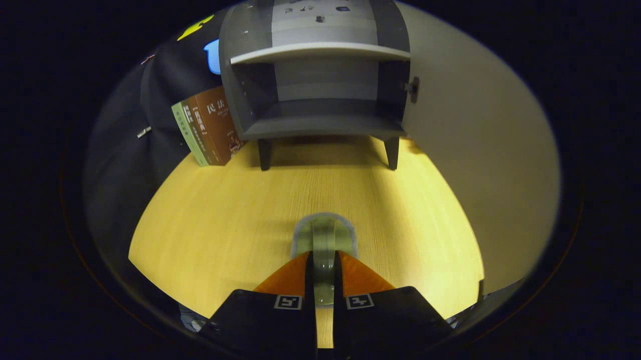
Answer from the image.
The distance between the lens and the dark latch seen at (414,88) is 21.5 centimeters.
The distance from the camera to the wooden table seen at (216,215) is 30.7 centimeters.
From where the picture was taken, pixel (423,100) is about 20.1 centimeters away.
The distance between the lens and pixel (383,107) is 42.9 centimeters.
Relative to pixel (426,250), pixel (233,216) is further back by 7.2 centimeters.
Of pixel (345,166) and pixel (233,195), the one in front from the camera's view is pixel (233,195).
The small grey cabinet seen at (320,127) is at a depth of 32.4 centimeters.
